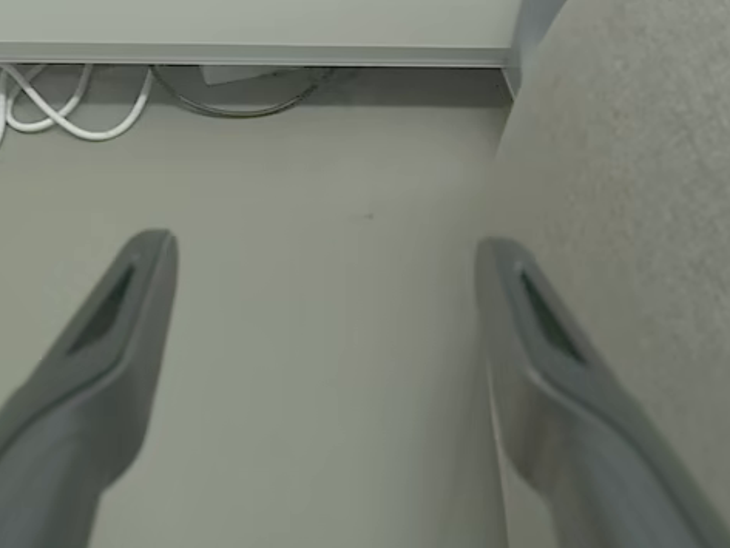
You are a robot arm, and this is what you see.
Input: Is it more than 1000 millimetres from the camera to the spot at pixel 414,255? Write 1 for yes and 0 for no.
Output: 0
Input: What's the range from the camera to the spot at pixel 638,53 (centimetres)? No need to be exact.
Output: I'd say 26 centimetres.
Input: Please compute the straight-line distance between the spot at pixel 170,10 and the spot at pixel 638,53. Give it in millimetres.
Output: Close to 434 millimetres.
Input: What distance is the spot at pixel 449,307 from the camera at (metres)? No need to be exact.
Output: Its depth is about 0.56 metres.
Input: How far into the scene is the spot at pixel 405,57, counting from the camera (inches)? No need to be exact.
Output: Around 25 inches.
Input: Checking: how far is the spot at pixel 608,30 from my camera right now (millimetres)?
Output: It's 279 millimetres away.
